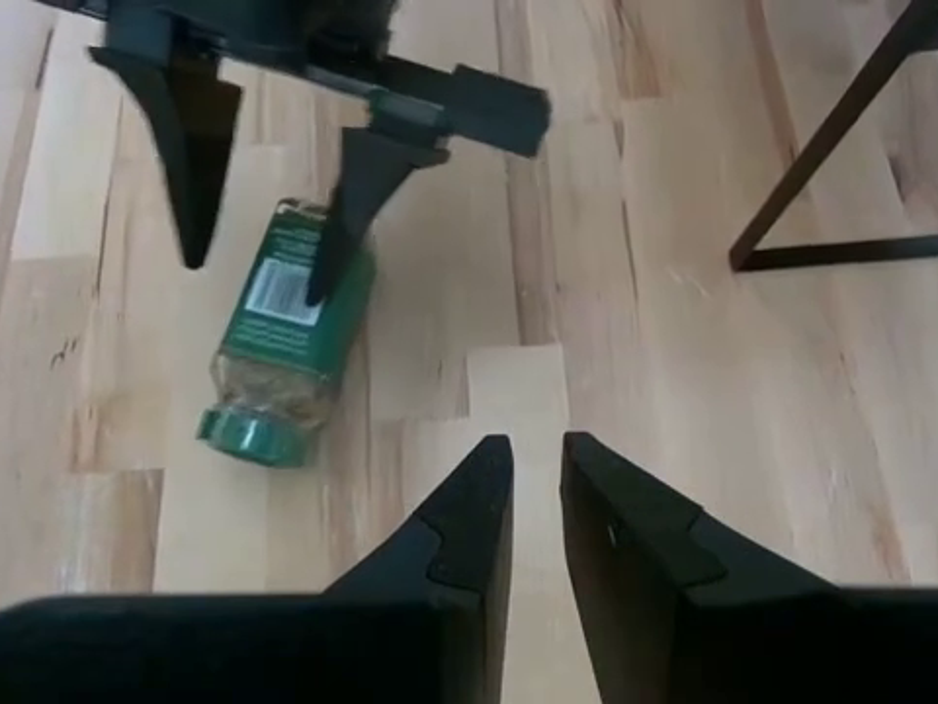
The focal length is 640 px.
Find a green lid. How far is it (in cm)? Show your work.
Location: (258, 439)
Endpoints: (200, 422), (307, 452)
Apparent span = √((307 - 200)² + (452 - 422)²) = 111 px
Physical span ≈ 4.5 cm
Distance = focal length × physical span / apparent span = 640 × 4.5 / 111 = 25.9 cm
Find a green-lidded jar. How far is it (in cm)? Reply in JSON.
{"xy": [280, 358], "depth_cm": 24.4}
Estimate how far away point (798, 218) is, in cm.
31.1
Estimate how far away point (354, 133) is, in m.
0.21
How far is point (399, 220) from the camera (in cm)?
31.4
